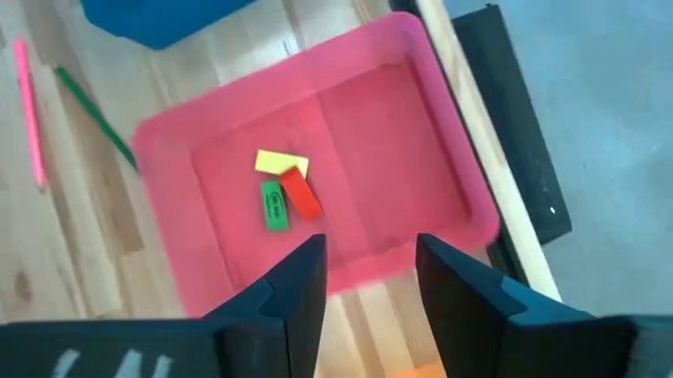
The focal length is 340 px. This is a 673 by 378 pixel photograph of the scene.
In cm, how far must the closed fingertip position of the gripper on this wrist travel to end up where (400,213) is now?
21.0

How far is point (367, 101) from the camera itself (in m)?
0.322

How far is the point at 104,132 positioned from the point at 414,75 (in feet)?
1.074

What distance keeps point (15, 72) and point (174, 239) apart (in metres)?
0.296

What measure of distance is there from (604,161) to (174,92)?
115.1 cm

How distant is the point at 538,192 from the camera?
0.918 m

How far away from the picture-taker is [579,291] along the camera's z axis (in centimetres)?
101.1

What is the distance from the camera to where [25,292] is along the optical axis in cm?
36.8

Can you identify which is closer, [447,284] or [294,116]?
[447,284]

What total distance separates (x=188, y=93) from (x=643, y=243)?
1.237 metres

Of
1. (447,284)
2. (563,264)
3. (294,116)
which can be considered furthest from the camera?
(563,264)

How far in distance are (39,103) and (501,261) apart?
50.1 centimetres

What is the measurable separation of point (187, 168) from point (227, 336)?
34.0 cm

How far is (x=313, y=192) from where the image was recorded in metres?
0.327

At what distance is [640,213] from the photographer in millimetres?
985

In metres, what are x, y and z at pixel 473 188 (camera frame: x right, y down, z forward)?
(0.102, -0.002, 0.266)

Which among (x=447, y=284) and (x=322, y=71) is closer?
(x=447, y=284)

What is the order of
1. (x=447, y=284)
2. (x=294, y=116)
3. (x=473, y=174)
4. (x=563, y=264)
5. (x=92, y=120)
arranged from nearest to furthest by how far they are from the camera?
(x=447, y=284), (x=473, y=174), (x=294, y=116), (x=92, y=120), (x=563, y=264)

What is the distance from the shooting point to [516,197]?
0.288 meters

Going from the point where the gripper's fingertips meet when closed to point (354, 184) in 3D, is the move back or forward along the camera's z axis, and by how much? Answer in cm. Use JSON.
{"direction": "forward", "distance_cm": 21.3}

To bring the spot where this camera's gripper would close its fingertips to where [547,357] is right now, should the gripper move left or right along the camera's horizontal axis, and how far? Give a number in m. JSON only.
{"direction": "right", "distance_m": 0.019}

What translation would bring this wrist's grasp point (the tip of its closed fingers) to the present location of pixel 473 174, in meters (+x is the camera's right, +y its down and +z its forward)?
(0.088, -0.030, 0.148)

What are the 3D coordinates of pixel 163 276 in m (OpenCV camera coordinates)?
(-0.184, 0.088, 0.347)

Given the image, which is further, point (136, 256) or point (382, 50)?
point (136, 256)

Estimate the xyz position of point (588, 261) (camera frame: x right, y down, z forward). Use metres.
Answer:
(0.728, 0.213, 1.006)

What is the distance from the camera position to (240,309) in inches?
2.39

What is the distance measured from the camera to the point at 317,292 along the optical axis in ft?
0.275
